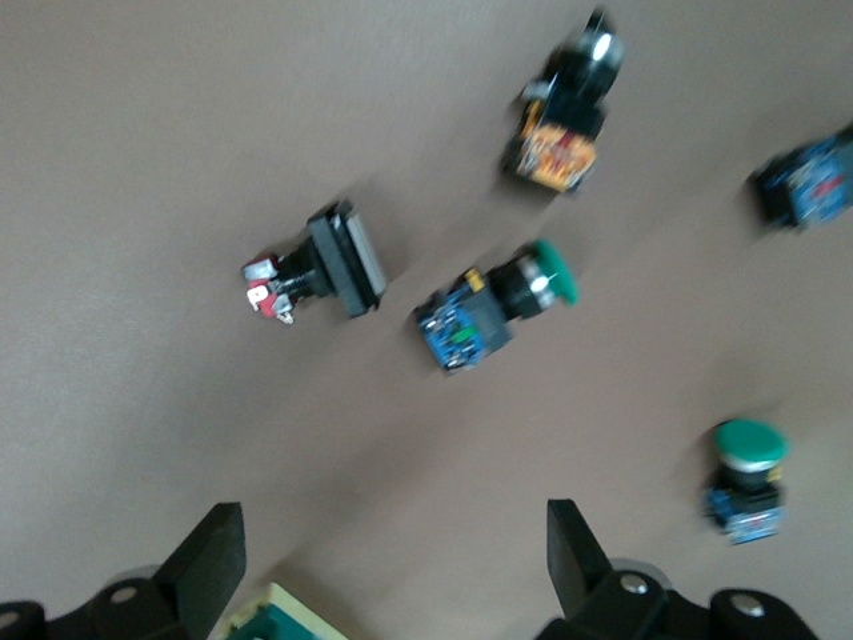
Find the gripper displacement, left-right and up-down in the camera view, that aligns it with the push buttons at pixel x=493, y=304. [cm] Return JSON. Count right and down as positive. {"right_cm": 4.2, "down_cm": -5.8}
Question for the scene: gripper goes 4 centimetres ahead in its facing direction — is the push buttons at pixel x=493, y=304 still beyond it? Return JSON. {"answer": true}
